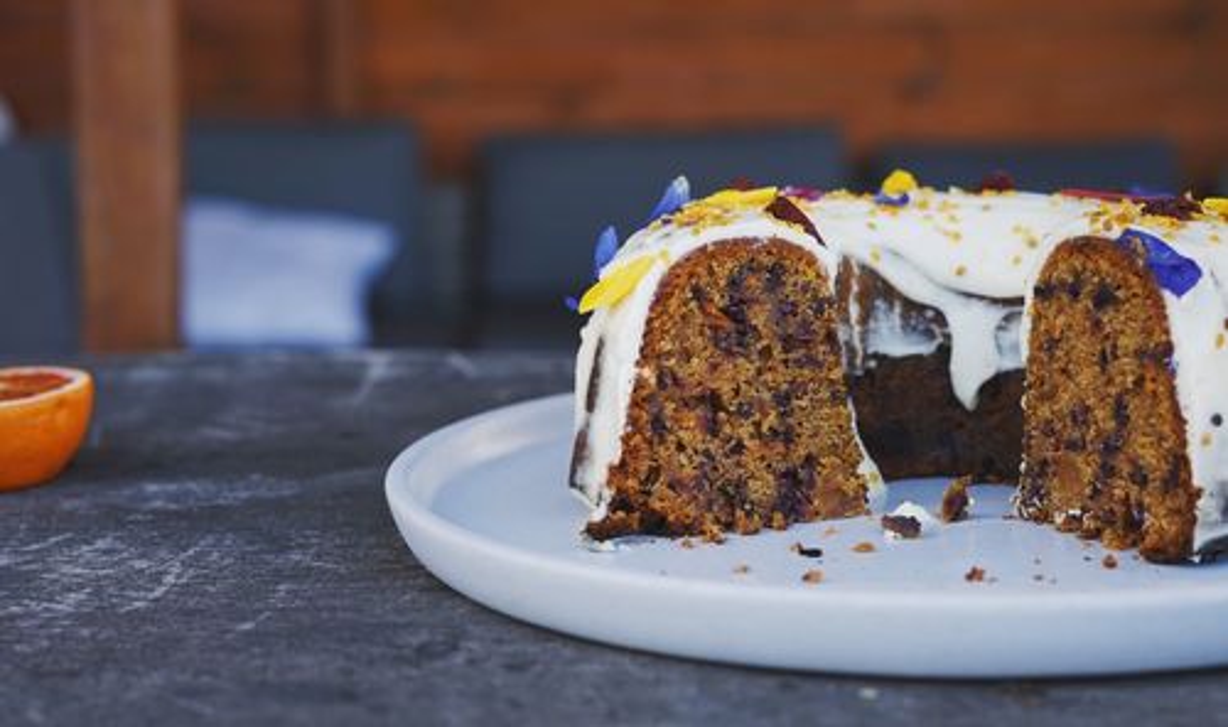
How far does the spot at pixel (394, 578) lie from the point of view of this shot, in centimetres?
70.8 centimetres

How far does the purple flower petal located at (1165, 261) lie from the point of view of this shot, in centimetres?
71.7 centimetres

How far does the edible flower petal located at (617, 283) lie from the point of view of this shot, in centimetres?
75.6 centimetres

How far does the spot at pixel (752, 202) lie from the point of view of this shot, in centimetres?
79.3 centimetres

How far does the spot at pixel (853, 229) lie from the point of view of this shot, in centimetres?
82.0 centimetres

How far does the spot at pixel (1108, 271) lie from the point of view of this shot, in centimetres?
74.3 centimetres

